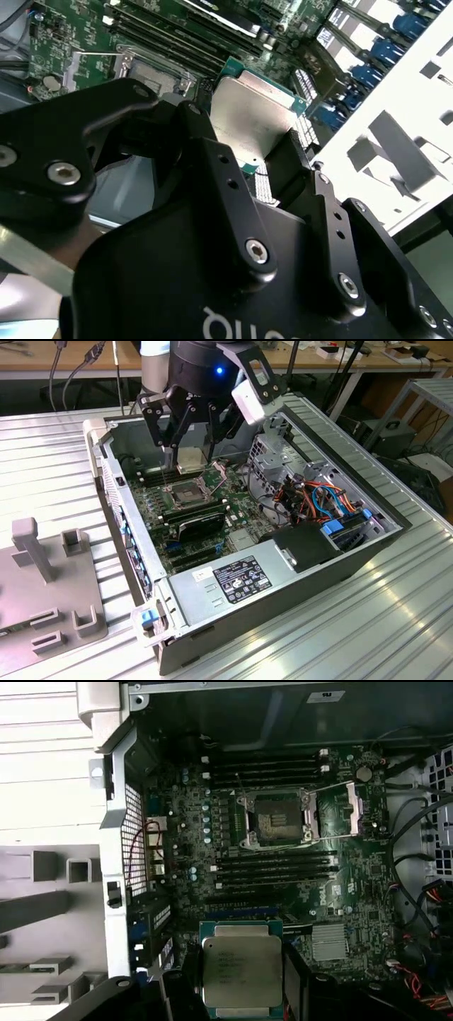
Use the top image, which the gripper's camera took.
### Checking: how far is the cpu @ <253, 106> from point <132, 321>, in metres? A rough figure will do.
Looks like 0.11 m.

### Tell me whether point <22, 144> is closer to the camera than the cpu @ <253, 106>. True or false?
true

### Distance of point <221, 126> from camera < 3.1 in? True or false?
false

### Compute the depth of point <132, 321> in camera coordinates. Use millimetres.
It's roughly 50 mm from the lens.

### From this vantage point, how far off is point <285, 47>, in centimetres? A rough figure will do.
Roughly 31 cm.

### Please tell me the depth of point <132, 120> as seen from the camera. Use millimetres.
It's about 101 mm away.

